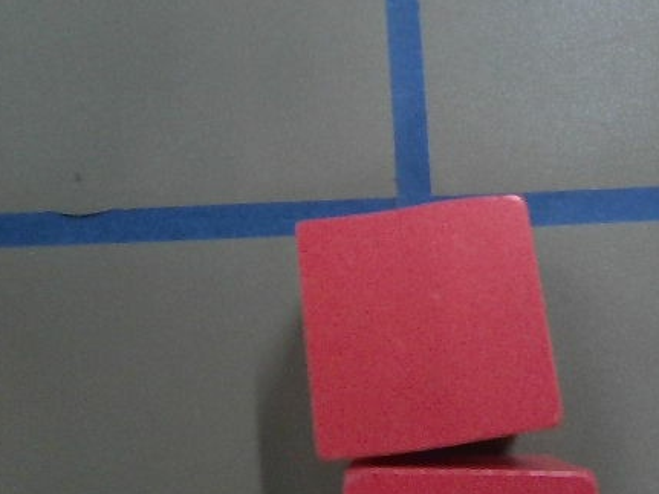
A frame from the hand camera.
1. How wide do my fingers need to spread to hold the block near (427, 321), in cm? Leave out the unit.
5.0
